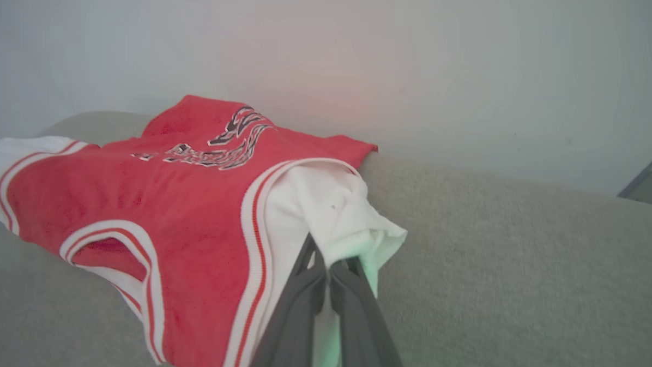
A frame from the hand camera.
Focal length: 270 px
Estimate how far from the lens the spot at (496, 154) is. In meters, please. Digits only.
0.387
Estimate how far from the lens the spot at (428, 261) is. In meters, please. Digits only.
0.204
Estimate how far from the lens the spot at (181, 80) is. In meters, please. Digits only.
0.478
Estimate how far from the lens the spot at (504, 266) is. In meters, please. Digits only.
0.196
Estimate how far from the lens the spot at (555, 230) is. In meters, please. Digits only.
0.215
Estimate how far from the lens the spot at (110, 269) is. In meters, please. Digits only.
0.205
